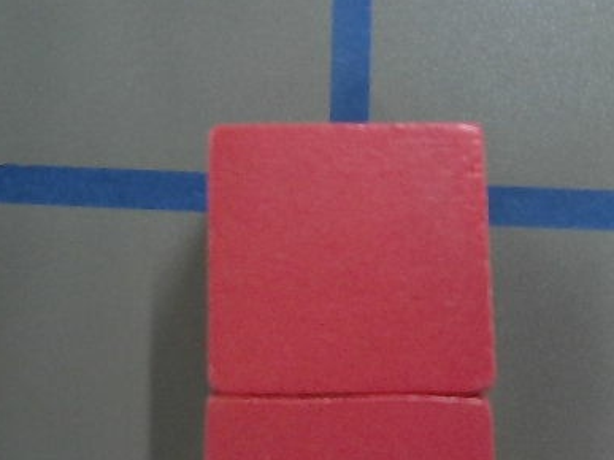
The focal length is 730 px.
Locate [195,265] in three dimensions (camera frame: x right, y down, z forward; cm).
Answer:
(-2.8, 0.9, 18.3)

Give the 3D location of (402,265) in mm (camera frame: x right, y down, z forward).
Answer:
(17, 6, 133)

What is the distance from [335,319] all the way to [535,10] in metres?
0.106

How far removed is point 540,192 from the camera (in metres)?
0.184

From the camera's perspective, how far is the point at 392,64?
0.615 feet

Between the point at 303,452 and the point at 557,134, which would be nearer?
the point at 303,452

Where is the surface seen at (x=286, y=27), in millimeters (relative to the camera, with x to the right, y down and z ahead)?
(-5, -53, 189)

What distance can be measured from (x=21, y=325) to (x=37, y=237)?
0.074 ft

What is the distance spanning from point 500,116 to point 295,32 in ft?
0.185

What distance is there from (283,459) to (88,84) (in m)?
0.111

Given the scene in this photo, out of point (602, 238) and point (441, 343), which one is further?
point (602, 238)

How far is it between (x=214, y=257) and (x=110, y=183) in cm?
6.3

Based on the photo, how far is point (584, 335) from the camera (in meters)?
0.180

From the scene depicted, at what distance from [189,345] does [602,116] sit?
11.8 centimetres

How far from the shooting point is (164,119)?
18.7 centimetres

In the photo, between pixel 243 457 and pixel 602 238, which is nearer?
pixel 243 457

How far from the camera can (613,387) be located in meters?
0.179

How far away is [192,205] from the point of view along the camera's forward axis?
0.184 m

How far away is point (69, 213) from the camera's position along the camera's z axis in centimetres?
18.5

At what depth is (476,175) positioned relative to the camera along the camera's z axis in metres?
0.135

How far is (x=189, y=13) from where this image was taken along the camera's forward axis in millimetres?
189
